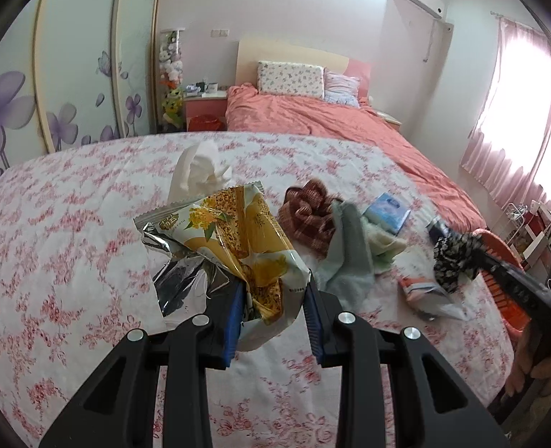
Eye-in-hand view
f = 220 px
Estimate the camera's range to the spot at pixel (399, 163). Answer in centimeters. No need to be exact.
roughly 113 cm

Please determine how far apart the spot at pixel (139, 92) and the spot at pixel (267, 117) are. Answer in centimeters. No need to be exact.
roughly 130 cm

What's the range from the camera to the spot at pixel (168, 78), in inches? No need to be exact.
roughly 64 in

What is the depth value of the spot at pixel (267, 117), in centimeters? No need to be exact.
roughly 132 cm

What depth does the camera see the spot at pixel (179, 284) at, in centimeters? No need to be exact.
roughly 11 cm

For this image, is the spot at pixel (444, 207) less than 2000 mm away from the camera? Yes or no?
yes

